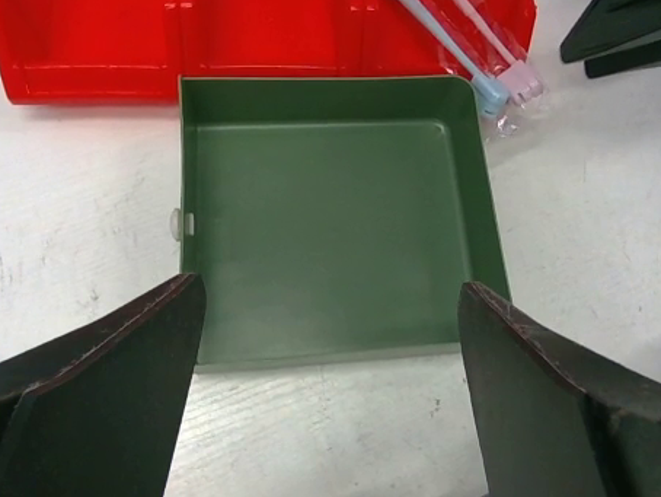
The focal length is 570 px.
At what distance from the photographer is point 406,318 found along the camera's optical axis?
0.393 meters

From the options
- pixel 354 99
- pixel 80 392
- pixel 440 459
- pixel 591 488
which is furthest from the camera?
pixel 354 99

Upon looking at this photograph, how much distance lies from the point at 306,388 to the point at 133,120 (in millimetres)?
231

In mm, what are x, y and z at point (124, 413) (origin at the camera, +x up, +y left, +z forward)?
(-29, 36, 103)

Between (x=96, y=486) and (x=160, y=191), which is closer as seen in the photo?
(x=96, y=486)

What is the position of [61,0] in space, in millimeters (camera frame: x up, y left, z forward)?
(192, 208, 439)

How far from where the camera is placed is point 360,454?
368 millimetres

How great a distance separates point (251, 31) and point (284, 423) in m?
0.294

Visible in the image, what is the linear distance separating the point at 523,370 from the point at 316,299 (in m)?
0.304

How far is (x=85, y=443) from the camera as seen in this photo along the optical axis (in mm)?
88

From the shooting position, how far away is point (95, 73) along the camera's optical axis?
385 mm

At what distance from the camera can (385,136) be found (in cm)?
43.3

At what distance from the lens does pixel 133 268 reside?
392 millimetres

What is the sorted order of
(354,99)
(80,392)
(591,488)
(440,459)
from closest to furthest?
(591,488)
(80,392)
(440,459)
(354,99)

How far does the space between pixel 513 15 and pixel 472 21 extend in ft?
0.106

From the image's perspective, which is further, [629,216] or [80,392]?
[629,216]

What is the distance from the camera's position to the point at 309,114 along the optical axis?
0.420 meters

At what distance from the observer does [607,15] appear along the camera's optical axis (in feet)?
1.048

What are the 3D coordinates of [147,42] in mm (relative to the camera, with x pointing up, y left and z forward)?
(158, 140, 437)

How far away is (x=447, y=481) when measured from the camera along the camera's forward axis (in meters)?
0.366

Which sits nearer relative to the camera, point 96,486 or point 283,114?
point 96,486

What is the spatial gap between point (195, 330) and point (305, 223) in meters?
0.266

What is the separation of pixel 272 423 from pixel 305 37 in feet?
0.952
